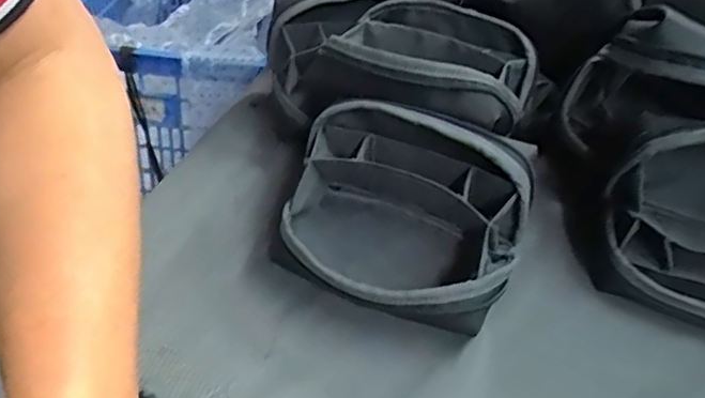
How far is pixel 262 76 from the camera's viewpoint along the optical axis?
2.357 ft

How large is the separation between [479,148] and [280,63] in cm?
28.9

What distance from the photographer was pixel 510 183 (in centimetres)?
42.4

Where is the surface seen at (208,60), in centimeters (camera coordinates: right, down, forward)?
(-38.7, -37.1, 164.7)

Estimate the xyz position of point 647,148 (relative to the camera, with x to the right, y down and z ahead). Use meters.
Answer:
(0.207, -0.036, 0.438)

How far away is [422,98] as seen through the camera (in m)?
0.458

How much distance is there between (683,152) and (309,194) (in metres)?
0.261

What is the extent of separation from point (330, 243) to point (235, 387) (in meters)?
0.145

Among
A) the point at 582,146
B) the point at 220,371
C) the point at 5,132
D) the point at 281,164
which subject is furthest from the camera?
the point at 281,164

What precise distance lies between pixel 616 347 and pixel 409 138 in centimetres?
20.8

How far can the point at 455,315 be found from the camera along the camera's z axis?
1.309 feet

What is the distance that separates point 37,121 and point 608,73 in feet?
1.366

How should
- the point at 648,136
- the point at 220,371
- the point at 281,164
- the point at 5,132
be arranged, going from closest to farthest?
the point at 5,132 → the point at 220,371 → the point at 648,136 → the point at 281,164

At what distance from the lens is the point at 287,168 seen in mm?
592

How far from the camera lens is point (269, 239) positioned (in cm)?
49.5

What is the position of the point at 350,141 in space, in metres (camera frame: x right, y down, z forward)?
(-0.002, -0.045, 0.486)

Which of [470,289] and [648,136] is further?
[648,136]

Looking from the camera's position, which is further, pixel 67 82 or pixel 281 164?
pixel 281 164

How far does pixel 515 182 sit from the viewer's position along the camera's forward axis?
42.2 centimetres

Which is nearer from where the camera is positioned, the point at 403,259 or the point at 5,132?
the point at 5,132

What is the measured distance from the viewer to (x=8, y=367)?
21.1 cm

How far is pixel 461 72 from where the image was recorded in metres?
0.462

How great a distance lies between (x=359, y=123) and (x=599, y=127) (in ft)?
0.638
